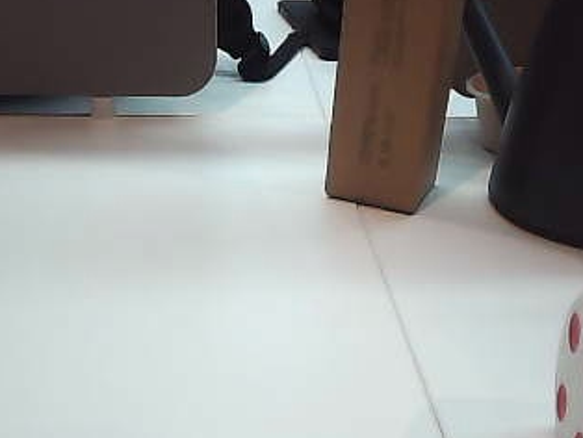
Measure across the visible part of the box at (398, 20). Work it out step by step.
Real size ≈ 7.4 cm
Edge pixels: (345, 14), (459, 27)
Size in the image = √((459 − 345)² + (27 − 14)²) = 115 px
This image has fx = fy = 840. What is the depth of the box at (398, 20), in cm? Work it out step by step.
Distance = focal length × real size ÷ size in the image = 840 × 7.4 ÷ 115 = 54.1 cm
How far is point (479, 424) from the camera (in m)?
0.374
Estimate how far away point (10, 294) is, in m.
0.466
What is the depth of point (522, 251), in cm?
53.3
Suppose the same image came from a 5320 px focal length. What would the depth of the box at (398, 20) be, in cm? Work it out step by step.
Distance = focal length × real size ÷ size in the image = 5320 × 7.4 ÷ 115 = 342.3 cm
